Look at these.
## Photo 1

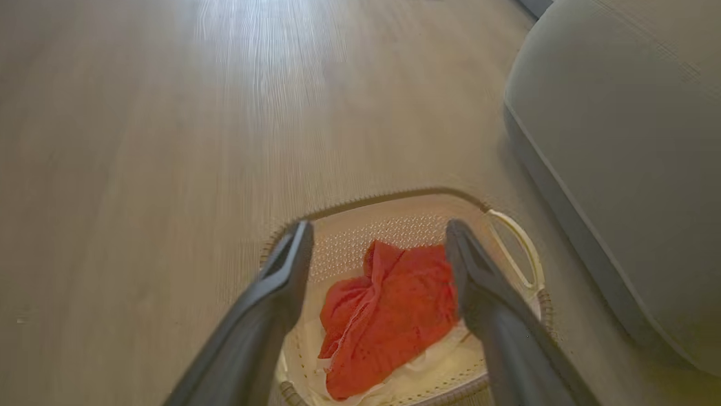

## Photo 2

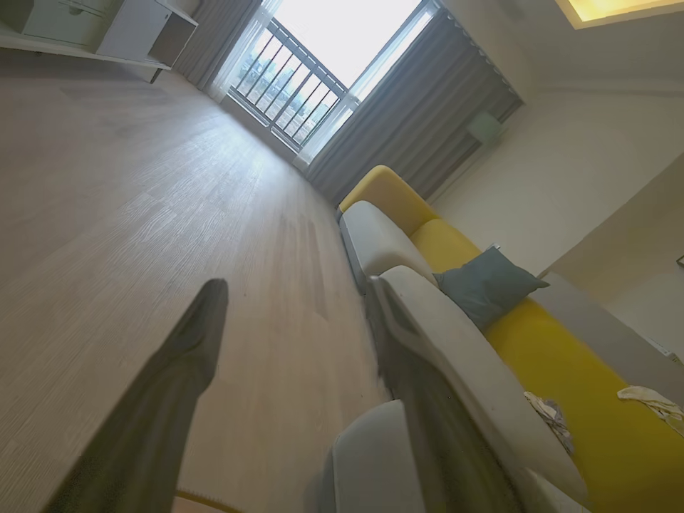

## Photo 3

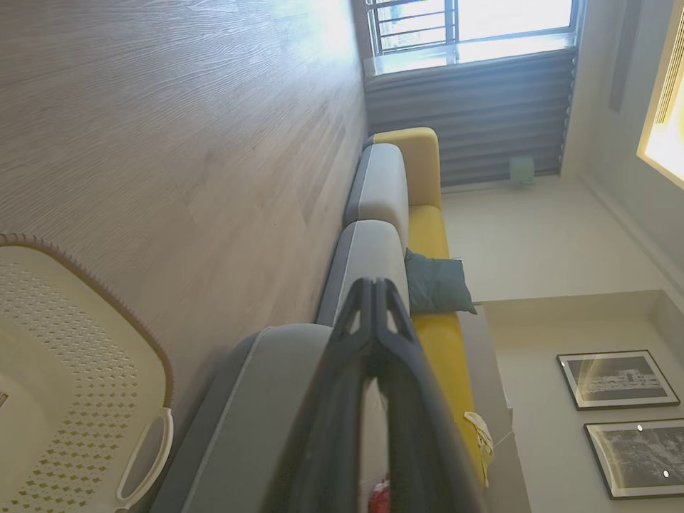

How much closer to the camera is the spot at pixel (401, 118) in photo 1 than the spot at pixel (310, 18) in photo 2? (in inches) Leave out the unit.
93.6
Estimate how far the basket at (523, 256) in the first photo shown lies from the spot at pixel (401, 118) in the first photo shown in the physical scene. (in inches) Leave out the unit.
18.2
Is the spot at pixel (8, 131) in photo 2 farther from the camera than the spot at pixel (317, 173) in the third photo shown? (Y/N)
N.
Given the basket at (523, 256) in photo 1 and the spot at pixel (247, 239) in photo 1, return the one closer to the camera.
basket at (523, 256) in photo 1
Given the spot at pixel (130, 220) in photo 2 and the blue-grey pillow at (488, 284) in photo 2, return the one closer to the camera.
spot at pixel (130, 220) in photo 2
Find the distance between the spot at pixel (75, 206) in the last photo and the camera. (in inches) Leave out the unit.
21.3
